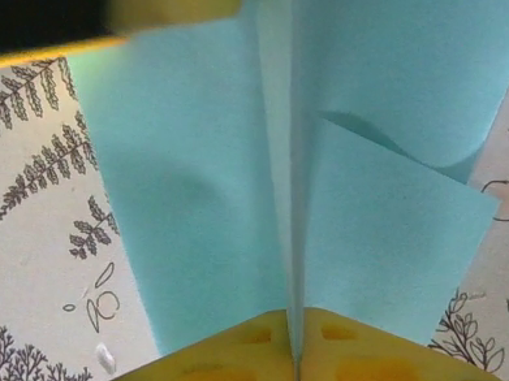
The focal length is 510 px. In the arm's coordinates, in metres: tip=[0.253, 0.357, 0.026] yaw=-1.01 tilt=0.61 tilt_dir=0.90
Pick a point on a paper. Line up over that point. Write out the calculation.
Paper: pixel (389, 24)
Spot straight below the gripper: (308, 320)
Offset right in the image ≈ 0.019 m
Offset up in the image ≈ 0.059 m
Image right, in the arm's axes = (cos(yaw), sin(yaw)) = (cos(-1.01), sin(-1.01)) = (0.532, -0.847)
Image up, in the arm's axes = (-sin(yaw), cos(yaw)) = (0.847, 0.532)
Move = offset right × image right + offset up × image up = 0.019 × (0.532, -0.847) + 0.059 × (0.847, 0.532) = (0.060, 0.015) m
Target = tip + move = (0.253, 0.357) + (0.060, 0.015) = (0.313, 0.372) m
Length of the move = √(0.060² + 0.015²) = 0.062 m
Lined up before moving (within 0.02 m)? 0.062 ≥ 0.02, so no
